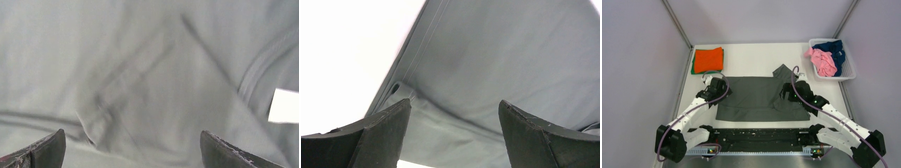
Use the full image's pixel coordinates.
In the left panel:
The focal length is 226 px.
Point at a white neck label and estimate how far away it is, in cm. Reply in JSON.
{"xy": [292, 106], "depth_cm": 19.1}
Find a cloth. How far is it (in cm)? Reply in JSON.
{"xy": [47, 44], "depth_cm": 26.3}
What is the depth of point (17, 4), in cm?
27.1
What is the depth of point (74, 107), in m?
0.260
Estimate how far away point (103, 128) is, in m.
0.251
